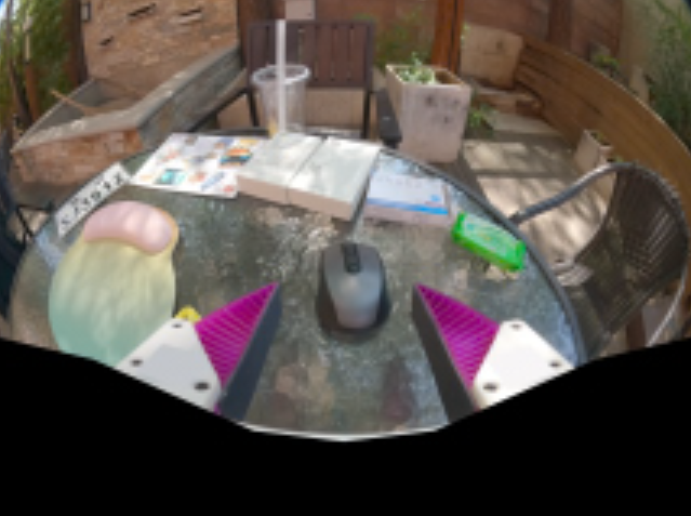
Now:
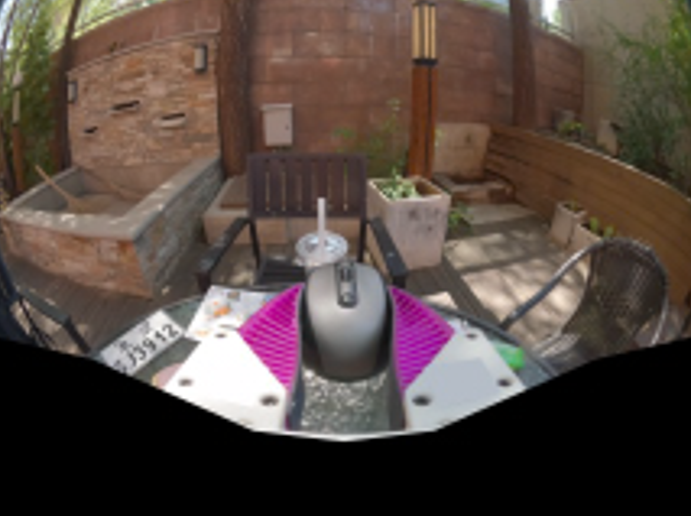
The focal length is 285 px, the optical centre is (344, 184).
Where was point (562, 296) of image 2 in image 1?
[577, 229]
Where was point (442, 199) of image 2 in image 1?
[463, 91]
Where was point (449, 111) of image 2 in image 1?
[481, 15]
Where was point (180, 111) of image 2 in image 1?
[197, 7]
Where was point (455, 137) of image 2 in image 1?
[486, 42]
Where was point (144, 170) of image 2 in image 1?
[161, 67]
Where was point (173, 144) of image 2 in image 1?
[190, 38]
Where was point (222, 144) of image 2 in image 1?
[241, 33]
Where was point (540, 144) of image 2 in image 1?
[572, 65]
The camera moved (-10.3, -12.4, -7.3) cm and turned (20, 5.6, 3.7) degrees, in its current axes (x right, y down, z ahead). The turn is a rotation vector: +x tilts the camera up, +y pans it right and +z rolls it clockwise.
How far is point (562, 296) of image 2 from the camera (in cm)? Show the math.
Match in image 1: (577, 229)
Lens distortion: too large to triangulate
Estimated depth ≈ 134.3 cm
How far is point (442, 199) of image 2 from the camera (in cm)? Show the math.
Match in image 1: (463, 91)
Lens distortion: too large to triangulate
Estimated depth ≈ 168.3 cm
